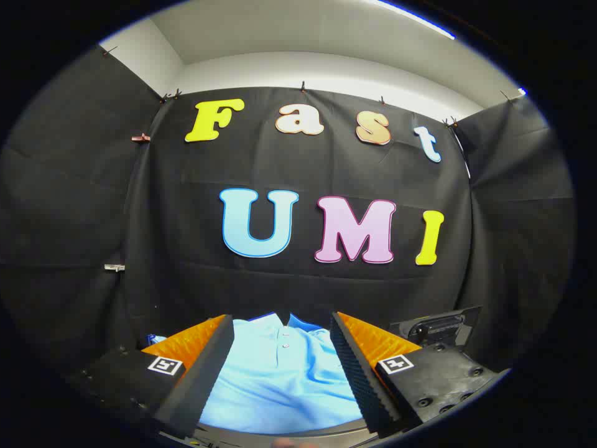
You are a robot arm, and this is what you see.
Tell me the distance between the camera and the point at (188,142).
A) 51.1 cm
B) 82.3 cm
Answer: B)
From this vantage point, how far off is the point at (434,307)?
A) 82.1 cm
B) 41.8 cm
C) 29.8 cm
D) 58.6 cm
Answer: A)
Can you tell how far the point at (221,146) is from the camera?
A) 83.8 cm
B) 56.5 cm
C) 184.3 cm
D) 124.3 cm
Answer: A)
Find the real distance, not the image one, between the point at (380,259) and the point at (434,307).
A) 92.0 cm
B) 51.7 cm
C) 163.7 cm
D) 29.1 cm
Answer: B)
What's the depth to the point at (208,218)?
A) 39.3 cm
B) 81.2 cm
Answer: B)
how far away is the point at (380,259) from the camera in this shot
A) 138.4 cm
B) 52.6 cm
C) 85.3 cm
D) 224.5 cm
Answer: C)
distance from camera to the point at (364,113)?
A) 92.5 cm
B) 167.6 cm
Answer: A)
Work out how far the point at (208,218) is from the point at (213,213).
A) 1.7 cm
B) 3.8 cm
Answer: B)
